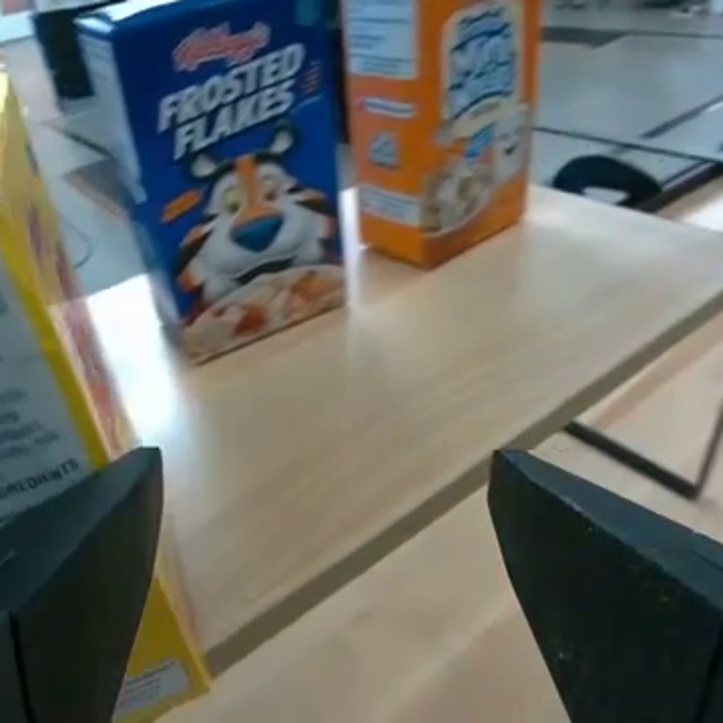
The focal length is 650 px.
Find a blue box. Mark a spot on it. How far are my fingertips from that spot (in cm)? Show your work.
Where the fingertips would meet: at (335, 480), depth: about 11.0 cm
Blue box: at (211, 71), depth: about 20.2 cm
Ahead = object depth - fingertip depth = 20.2 - 11.0 = 9.2 cm
Right of the fingertips: about -3.0 cm
Down from the fingertips: about -11.1 cm
Total distance = sqrt(ahead^2 + right^2 + down^2) = sqrt(9.2^2 + (-3.0)^2 + (-11.1)^2) = 14.7 cm
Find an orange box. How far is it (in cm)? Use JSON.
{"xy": [442, 53], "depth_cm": 24.0}
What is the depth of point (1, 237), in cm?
8.1
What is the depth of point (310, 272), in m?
0.255
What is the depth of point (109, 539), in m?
0.080
